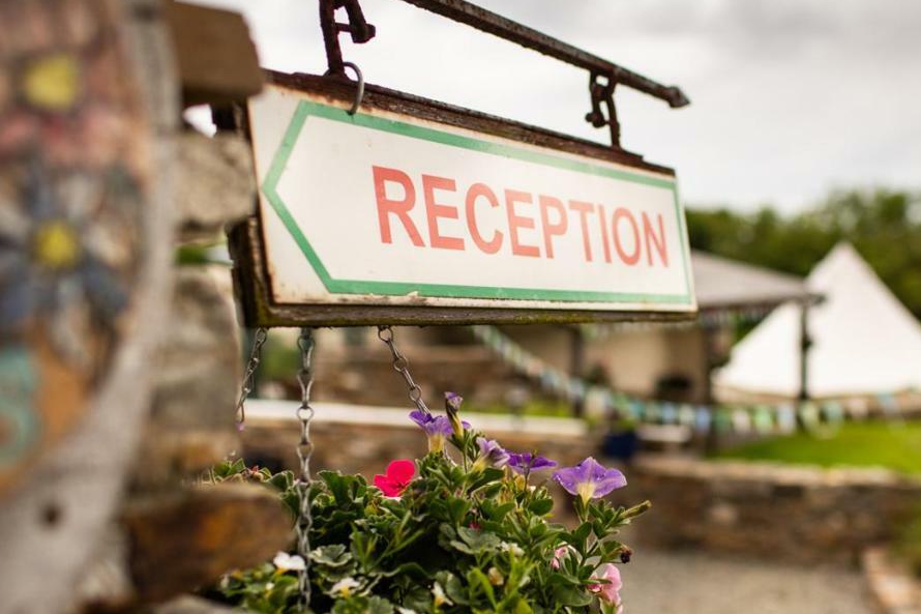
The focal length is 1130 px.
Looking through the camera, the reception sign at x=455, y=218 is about 1207 mm away.
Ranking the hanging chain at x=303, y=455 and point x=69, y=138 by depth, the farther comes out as the hanging chain at x=303, y=455.
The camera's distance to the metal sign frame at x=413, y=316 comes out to 1131 mm.
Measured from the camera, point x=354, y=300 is 1080 mm away.
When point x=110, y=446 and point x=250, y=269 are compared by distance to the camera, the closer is point x=110, y=446.
